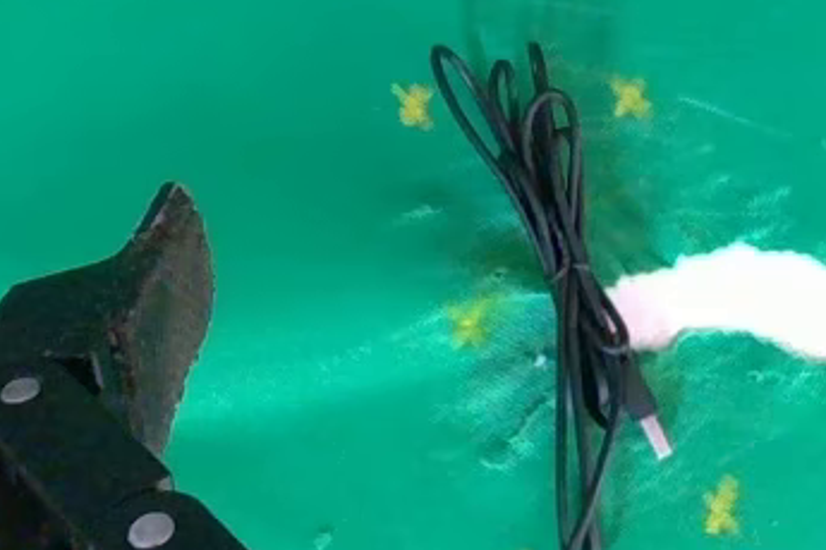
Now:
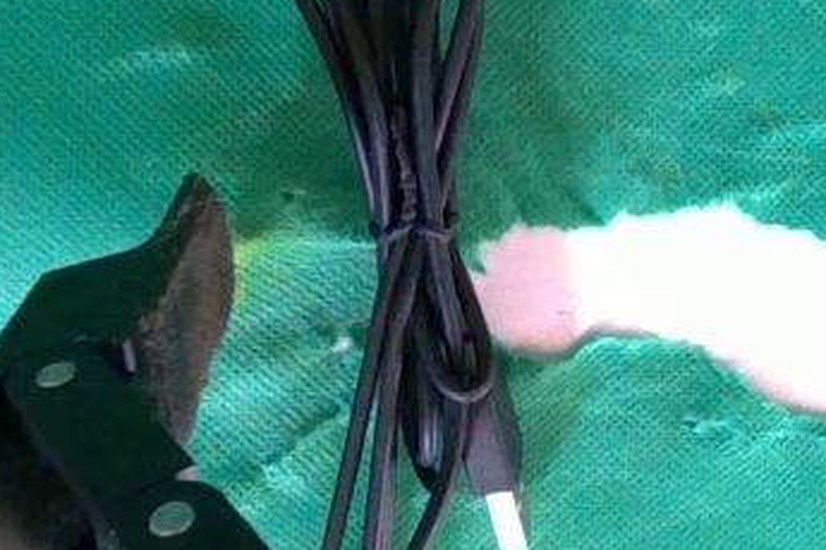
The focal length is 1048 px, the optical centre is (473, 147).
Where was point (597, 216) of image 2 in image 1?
[666, 262]
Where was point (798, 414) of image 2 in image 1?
[815, 361]
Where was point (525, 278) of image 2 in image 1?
[634, 306]
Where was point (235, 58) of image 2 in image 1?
[455, 207]
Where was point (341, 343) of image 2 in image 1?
[539, 359]
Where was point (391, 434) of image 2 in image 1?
[580, 395]
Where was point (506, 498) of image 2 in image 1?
[653, 423]
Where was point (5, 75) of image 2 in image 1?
[340, 236]
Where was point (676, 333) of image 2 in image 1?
[729, 325]
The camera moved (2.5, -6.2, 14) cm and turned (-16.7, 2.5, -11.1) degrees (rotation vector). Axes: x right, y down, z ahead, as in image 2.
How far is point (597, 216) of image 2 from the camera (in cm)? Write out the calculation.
Match in image 1: (666, 262)
Lens distortion: small
Without the rotation = (666, 262) rotated by (16.7, -2.5, 11.1) degrees = (624, -13)
Shift in y = -13 − 216 = -229 px
Pixels from centre = -13 − 147 = -160 px
Depth = (focal length × move down − pixels from centre × move ahead) ÷ shift = (1048 × (-6.2) − (-160) × 14) ÷ (-229) = (-6497.6 − (-2240)) ÷ (-229) = -4257.6 ÷ (-229) = 18.6 cm
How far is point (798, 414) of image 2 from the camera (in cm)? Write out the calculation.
Match in image 1: (815, 361)
Lens distortion: small
Without the rotation = (815, 361) rotated by (16.7, -2.5, 11.1) degrees = (741, 109)
Shift in y = 109 − 414 = -305 px
Pixels from centre = 109 − 147 = -38 px
Depth = (focal length × move down − pixels from centre × move ahead) ÷ shift = (1048 × (-6.2) − (-38) × 14) ÷ (-305) = (-6497.6 − (-532)) ÷ (-305) = -5965.6 ÷ (-305) = 19.6 cm
